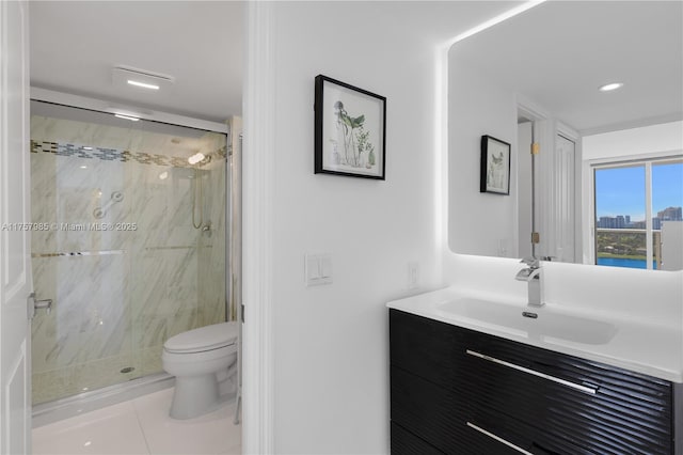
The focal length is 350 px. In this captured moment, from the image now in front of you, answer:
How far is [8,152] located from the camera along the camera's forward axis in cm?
93

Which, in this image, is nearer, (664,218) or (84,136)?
(664,218)

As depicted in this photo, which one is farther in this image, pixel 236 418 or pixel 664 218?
pixel 236 418

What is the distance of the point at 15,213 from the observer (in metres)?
1.00

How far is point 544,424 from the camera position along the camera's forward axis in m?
1.11

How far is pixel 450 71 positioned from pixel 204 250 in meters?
2.54

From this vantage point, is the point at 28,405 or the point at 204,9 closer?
the point at 28,405

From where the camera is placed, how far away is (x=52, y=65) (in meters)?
2.12

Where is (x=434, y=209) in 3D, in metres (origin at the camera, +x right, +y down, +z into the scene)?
(0.51, -0.10, 1.91)

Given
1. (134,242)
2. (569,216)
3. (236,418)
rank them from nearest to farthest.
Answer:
(569,216), (236,418), (134,242)

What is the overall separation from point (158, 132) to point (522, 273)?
2.91 metres

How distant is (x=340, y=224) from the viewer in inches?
56.9

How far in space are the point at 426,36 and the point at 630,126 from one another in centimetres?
100

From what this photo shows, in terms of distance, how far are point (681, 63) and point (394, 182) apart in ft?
3.62

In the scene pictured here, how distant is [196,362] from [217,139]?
1.95 meters

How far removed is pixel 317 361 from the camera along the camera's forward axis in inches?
54.0

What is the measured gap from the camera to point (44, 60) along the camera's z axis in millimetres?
2055

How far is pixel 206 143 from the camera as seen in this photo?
10.6ft

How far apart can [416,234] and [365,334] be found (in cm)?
57

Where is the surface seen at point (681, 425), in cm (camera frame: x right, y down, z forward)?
(88, 51, 90)

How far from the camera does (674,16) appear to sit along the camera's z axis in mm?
1226

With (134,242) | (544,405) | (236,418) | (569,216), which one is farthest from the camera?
(134,242)

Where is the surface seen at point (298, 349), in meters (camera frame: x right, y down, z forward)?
(-0.16, 0.46, 1.31)
